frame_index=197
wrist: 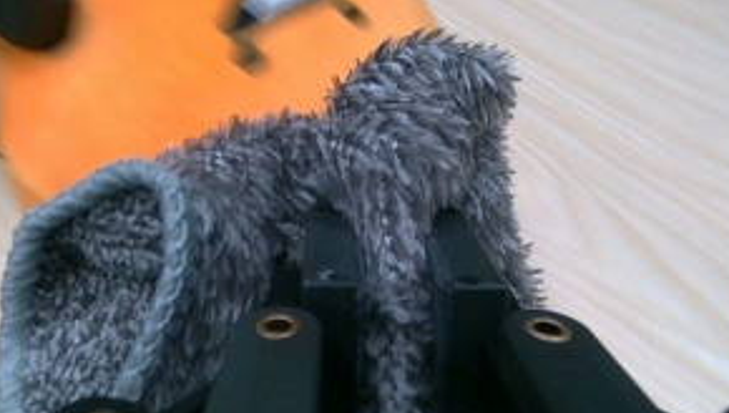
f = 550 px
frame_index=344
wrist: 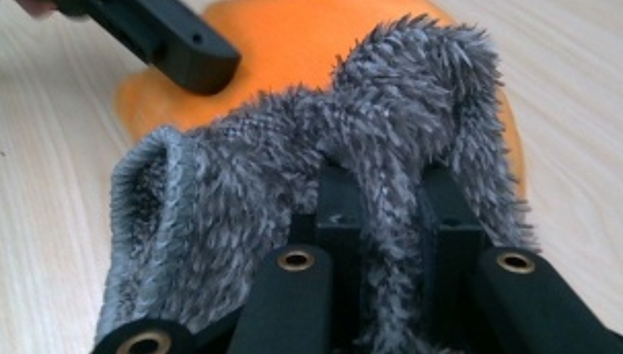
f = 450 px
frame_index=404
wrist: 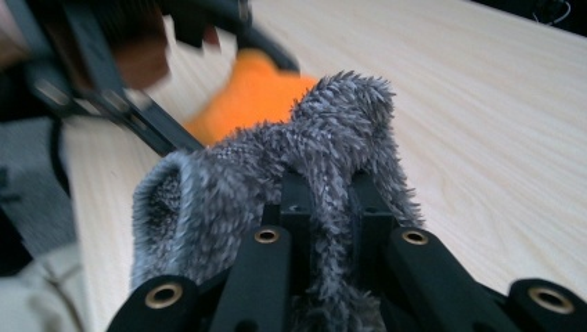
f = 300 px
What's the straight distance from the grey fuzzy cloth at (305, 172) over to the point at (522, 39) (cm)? 45.1 cm.
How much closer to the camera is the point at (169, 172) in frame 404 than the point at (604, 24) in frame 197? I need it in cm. 18.9 cm.
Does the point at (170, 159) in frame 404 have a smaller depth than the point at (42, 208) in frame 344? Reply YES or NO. YES.
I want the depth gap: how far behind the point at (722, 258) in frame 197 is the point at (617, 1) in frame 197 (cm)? 10.5 cm.
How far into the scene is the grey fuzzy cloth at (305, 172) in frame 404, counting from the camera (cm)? 9.1 cm.
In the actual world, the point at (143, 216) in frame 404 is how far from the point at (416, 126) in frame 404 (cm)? 24.6 cm.
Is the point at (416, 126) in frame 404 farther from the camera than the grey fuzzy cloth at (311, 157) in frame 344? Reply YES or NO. YES.
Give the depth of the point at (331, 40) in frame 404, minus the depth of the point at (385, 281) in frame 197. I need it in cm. 31.6 cm.
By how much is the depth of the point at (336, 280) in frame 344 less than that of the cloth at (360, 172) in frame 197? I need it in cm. 2.0 cm.
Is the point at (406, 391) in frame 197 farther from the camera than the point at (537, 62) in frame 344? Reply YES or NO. NO.
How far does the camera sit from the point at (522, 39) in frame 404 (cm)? 38.7 cm.
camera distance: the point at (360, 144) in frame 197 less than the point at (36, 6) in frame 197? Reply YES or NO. YES.
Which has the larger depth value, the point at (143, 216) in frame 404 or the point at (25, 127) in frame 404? The point at (25, 127) in frame 404.
